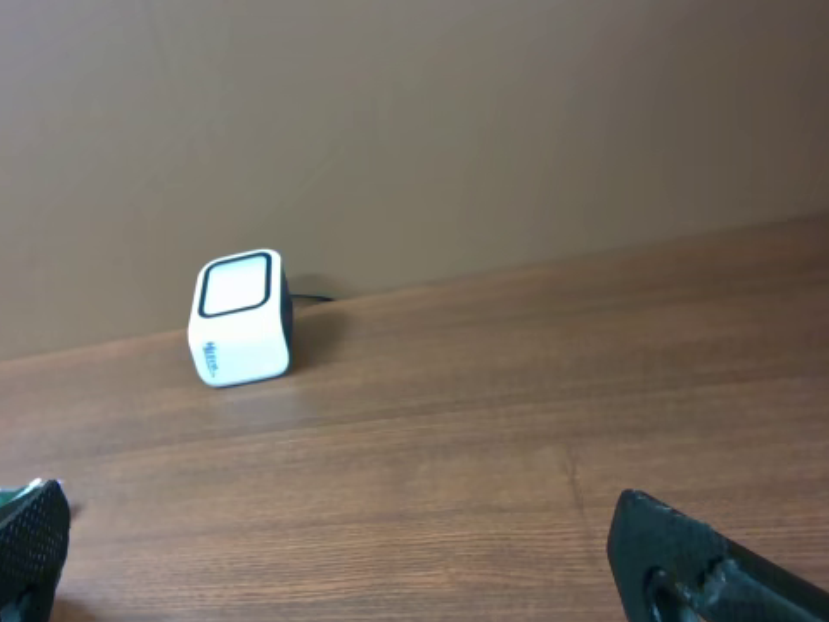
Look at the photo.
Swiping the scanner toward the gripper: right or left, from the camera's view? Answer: Right
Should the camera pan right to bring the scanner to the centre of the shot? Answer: No
